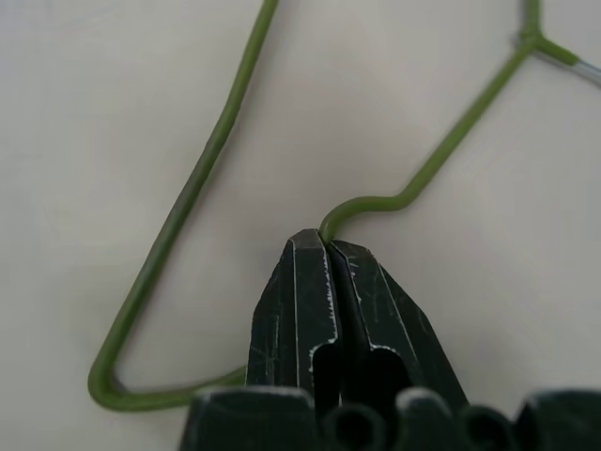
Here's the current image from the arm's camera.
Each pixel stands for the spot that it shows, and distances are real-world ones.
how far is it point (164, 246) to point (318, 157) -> 4.9cm
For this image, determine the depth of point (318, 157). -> 10.8cm
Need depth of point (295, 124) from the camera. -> 10.8cm
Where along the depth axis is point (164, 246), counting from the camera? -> 9.6cm
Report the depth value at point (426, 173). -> 11.0cm
